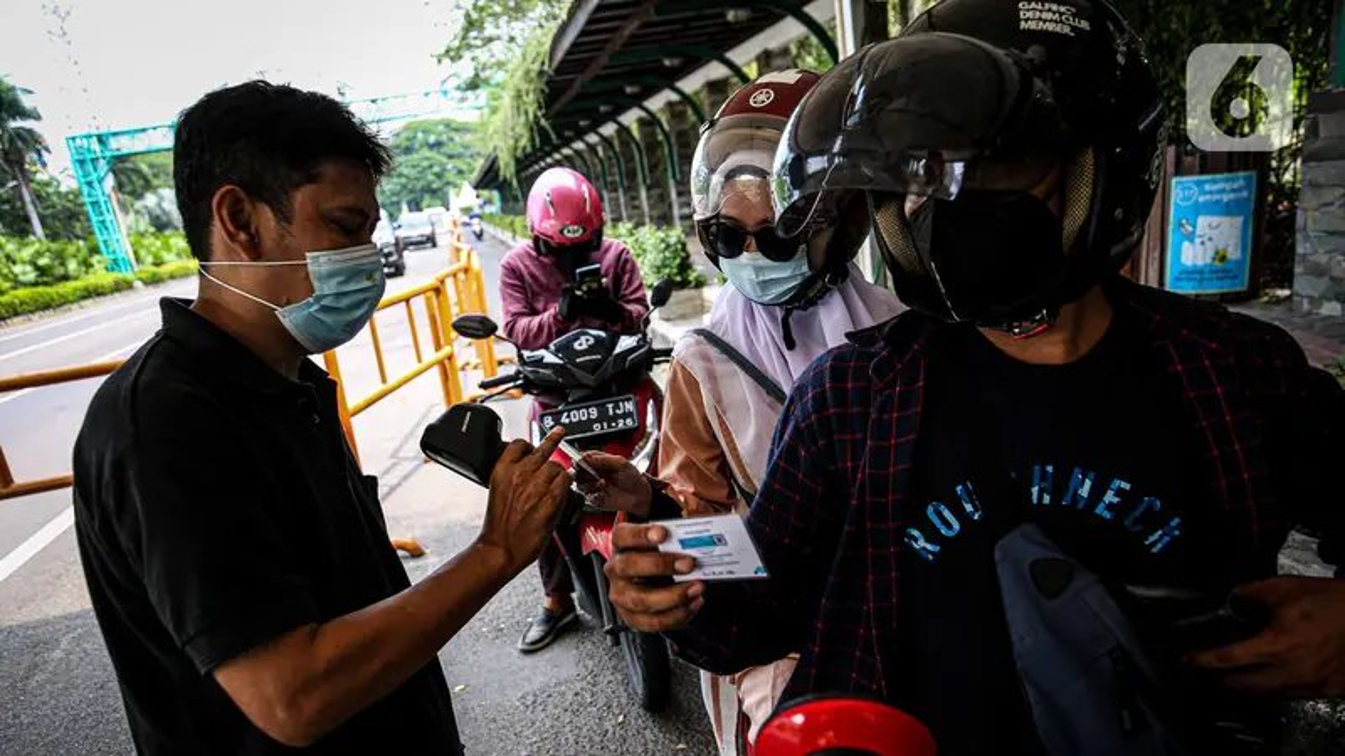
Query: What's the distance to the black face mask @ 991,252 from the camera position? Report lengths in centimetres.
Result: 70
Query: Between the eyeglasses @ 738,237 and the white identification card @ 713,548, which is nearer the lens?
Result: white identification card
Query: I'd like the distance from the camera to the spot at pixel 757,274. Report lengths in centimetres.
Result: 112
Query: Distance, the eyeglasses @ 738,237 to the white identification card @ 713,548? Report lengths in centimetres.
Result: 50
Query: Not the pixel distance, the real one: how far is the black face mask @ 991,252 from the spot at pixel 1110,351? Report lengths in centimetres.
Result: 16
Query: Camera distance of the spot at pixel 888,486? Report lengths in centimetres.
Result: 78
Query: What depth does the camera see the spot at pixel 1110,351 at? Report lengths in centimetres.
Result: 78
